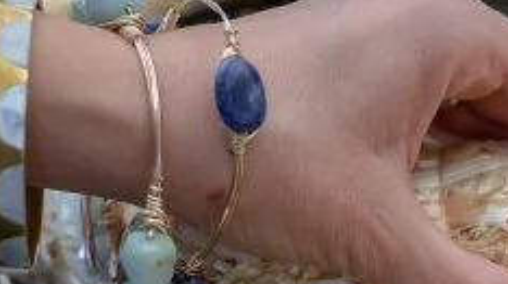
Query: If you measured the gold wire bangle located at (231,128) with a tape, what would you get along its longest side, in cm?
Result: I make the gold wire bangle located at (231,128) about 6.1 centimetres.
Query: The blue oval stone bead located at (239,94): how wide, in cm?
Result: I'd estimate 1.1 centimetres.
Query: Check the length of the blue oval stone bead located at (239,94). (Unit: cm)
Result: Estimated 1.6 centimetres.
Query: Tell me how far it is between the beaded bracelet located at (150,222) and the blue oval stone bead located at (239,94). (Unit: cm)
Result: The distance is about 3.4 centimetres.
